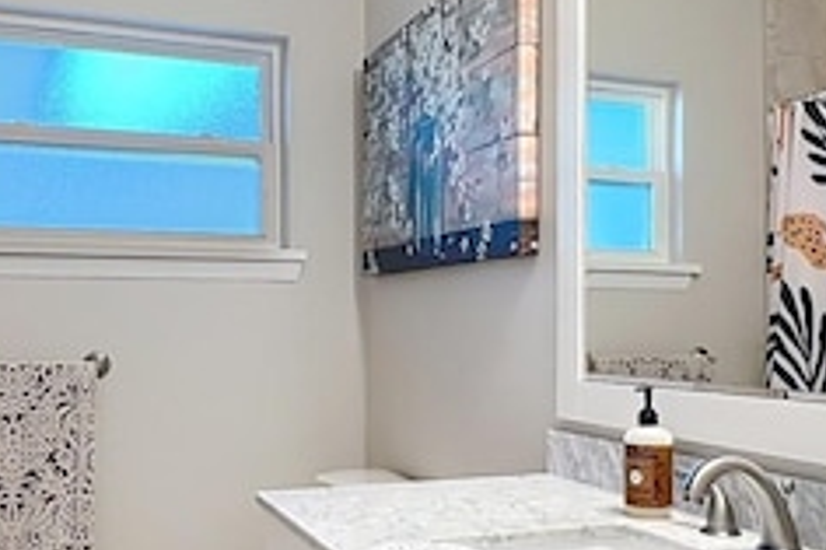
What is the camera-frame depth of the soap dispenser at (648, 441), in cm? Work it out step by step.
Opposite edges: (648, 386), (648, 513)
Physical size across the view: about 18.1 cm
Size in the image = 513 - 386 = 127 px
Focal length: about 930 px
Distance from the camera = focal length * physical size / size in the image = 930 * 18.1 / 127 = 132.5 cm
